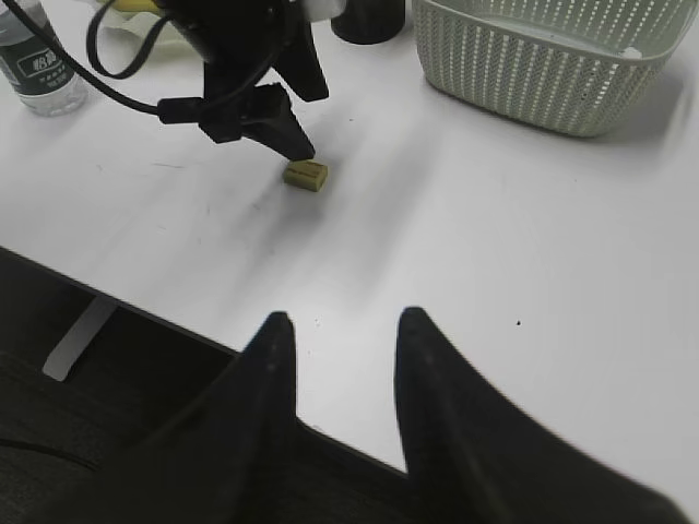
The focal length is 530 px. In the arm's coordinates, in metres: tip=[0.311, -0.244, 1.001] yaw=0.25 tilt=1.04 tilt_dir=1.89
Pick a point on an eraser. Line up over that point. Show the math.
Eraser: at (308, 176)
Spot straight below the gripper: (387, 512)
Gap right in the picture ~ -0.048 m
Gap up in the picture ~ 0.234 m
Picture right, in the arm's axes = (cos(yaw), sin(yaw)) = (cos(0.25), sin(0.25)) = (0.969, 0.247)
Picture up, in the arm's axes = (-sin(yaw), cos(yaw)) = (-0.247, 0.969)
Move = gap right * picture right + gap up * picture up = -0.048 * (0.969, 0.247) + 0.234 * (-0.247, 0.969) = (-0.104, 0.215) m
New position = tip + move = (0.311, -0.244) + (-0.104, 0.215) = (0.207, -0.029) m
Distance to move = sqrt((-0.104)**2 + 0.215**2) = 0.239 m
Already lined up (within 0.02 m)? 0.239 >= 0.02, so no
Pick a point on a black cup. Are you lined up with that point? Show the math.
Black cup: at (366, 21)
Spot straight below the gripper: (387, 512)
Gap right in the picture ~ 0.005 m (measured parallel to the ground, though from here the point appears left of the landing spot)
Gap up in the picture ~ 0.409 m
Picture right, in the arm's axes = (cos(yaw), sin(yaw)) = (cos(0.25), sin(0.25)) = (0.969, 0.247)
Picture up, in the arm's axes = (-sin(yaw), cos(yaw)) = (-0.247, 0.969)
Move = gap right * picture right + gap up * picture up = 0.005 * (0.969, 0.247) + 0.409 * (-0.247, 0.969) = (-0.096, 0.398) m
New position = tip + move = (0.311, -0.244) + (-0.096, 0.398) = (0.215, 0.154) m
Distance to move = sqrt((-0.096)**2 + 0.398**2) = 0.409 m
Lined up (within 0.02 m)? 0.409 >= 0.02, so no
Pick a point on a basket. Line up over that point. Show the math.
Basket: at (525, 54)
Spot straight below the gripper: (387, 512)
Gap right in the picture ~ 0.119 m
Gap up in the picture ~ 0.281 m
Picture right, in the arm's axes = (cos(yaw), sin(yaw)) = (cos(0.25), sin(0.25)) = (0.969, 0.247)
Picture up, in the arm's axes = (-sin(yaw), cos(yaw)) = (-0.247, 0.969)
Move = gap right * picture right + gap up * picture up = 0.119 * (0.969, 0.247) + 0.281 * (-0.247, 0.969) = (0.046, 0.302) m
New position = tip + move = (0.311, -0.244) + (0.046, 0.302) = (0.357, 0.058) m
Distance to move = sqrt(0.046**2 + 0.302**2) = 0.305 m
Already lined up (within 0.02 m)? 0.305 >= 0.02, so no
